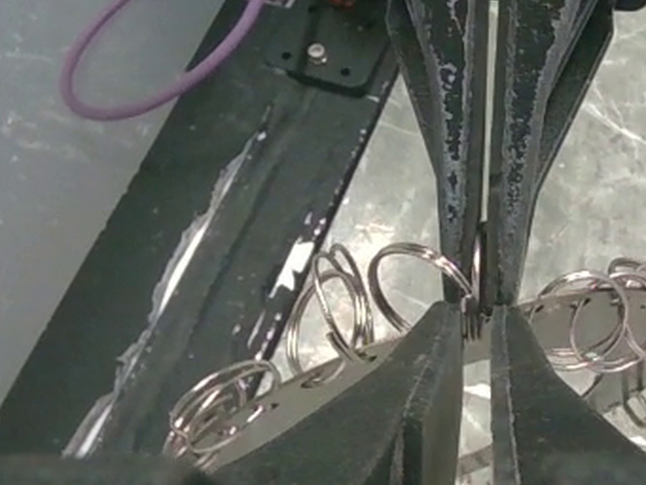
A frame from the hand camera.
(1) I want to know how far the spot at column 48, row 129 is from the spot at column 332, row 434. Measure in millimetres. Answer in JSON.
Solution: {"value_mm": 493}
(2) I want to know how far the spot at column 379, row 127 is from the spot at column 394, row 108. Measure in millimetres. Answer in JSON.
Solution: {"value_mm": 17}
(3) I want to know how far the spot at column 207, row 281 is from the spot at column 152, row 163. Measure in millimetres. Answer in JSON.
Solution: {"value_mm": 87}
